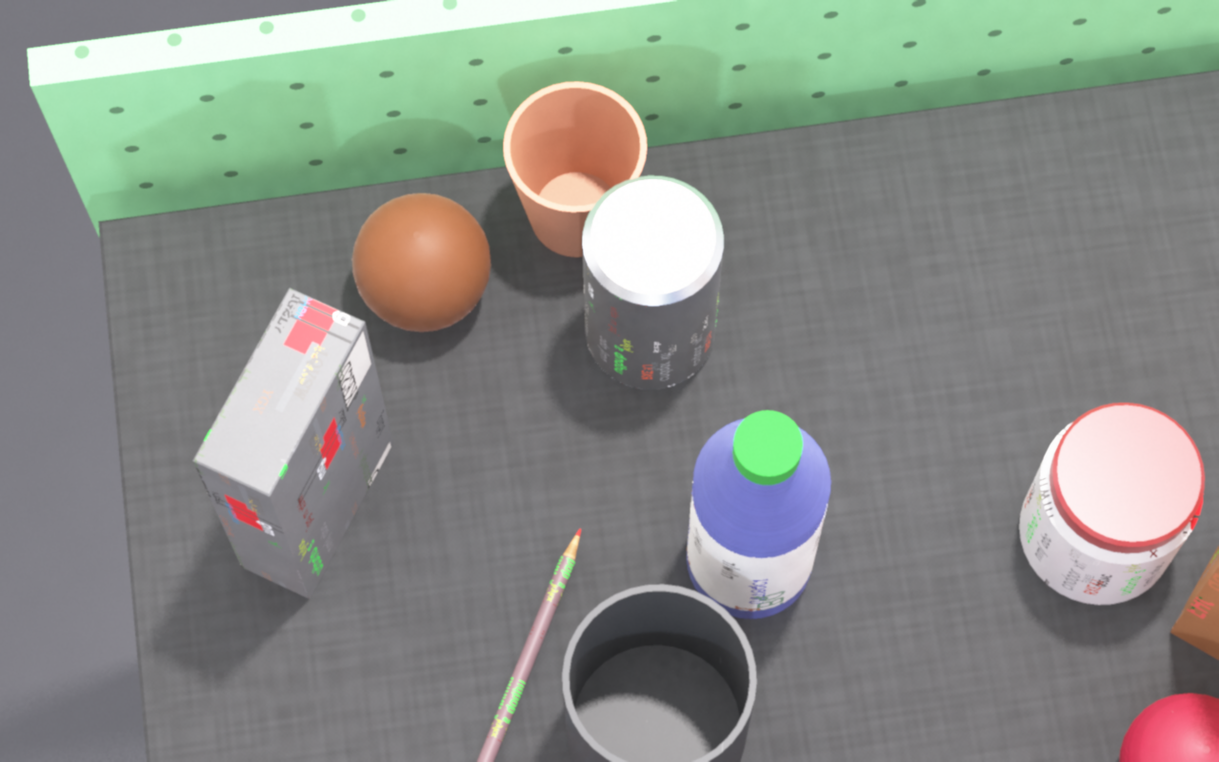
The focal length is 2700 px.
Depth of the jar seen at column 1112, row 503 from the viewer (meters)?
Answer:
Approximately 1.25 metres
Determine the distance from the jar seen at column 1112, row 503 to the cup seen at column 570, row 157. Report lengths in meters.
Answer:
Approximately 0.34 metres
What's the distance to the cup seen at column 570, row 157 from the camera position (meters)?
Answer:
Approximately 1.39 metres
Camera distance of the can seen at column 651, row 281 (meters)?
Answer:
Approximately 1.26 metres
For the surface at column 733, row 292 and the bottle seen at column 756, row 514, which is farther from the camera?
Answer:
The surface at column 733, row 292
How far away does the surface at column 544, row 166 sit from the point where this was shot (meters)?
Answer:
Approximately 1.39 metres
